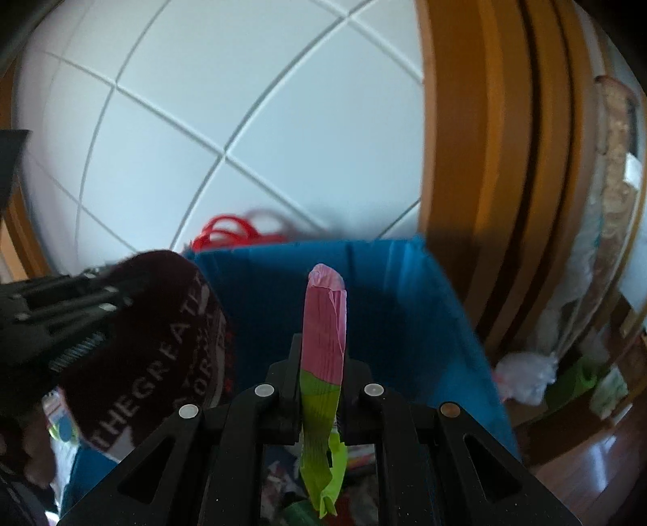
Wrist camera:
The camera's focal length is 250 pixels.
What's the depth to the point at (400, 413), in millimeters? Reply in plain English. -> The range from the camera to the point at (400, 413) is 62 millimeters.
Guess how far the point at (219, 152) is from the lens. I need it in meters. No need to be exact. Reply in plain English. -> The point at (219, 152) lies at roughly 0.50 meters from the camera.
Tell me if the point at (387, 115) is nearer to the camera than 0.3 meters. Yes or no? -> no
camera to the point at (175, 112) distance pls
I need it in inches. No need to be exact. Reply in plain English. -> The camera is separated from the point at (175, 112) by 17 inches.
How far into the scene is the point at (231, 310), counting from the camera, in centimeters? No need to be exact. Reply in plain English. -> Measured from the camera, the point at (231, 310) is 44 centimeters away.
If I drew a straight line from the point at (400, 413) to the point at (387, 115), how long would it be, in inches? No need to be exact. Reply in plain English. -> A straight line from the point at (400, 413) to the point at (387, 115) would be 19 inches long.
